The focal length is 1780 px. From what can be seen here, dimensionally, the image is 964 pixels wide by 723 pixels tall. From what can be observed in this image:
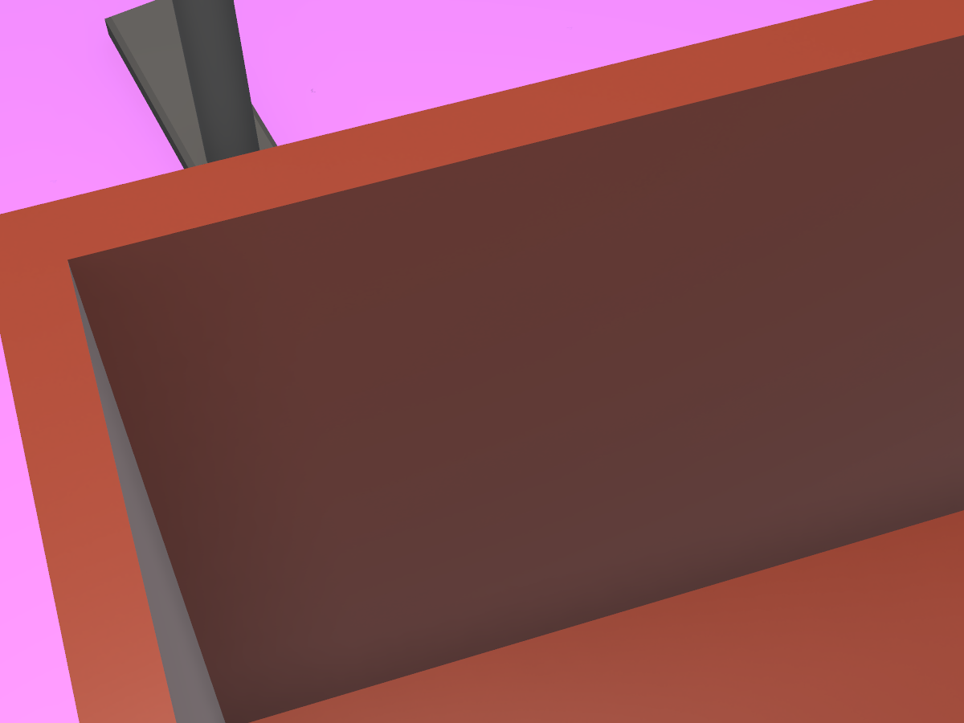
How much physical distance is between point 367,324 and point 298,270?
0.085 feet

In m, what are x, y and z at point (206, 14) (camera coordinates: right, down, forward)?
(-0.081, -0.102, 0.526)

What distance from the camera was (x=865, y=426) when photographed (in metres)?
0.460

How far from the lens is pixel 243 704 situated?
481 millimetres

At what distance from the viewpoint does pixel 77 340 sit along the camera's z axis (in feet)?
0.986

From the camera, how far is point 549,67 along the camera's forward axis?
629 mm

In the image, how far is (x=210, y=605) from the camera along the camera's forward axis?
43.0 cm

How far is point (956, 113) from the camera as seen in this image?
358 millimetres

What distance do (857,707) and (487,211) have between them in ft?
0.739

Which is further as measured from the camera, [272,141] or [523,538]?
[272,141]

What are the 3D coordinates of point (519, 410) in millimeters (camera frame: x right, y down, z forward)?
(8, 11, 399)

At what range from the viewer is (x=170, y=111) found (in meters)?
0.603

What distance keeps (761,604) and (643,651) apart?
37 millimetres

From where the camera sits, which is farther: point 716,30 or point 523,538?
point 716,30

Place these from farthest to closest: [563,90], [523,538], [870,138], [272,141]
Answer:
[272,141], [523,538], [870,138], [563,90]

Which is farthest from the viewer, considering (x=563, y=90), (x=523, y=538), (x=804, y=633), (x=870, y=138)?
(x=804, y=633)

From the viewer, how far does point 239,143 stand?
0.576 m

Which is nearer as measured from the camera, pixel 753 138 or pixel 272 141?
pixel 753 138

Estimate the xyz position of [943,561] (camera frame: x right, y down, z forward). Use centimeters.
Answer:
(13.4, 5.8, 51.8)

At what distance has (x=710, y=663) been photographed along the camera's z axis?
0.501 metres

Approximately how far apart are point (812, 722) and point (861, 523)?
0.060 metres

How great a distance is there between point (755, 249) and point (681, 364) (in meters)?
0.040

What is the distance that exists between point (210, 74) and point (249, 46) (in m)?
0.091
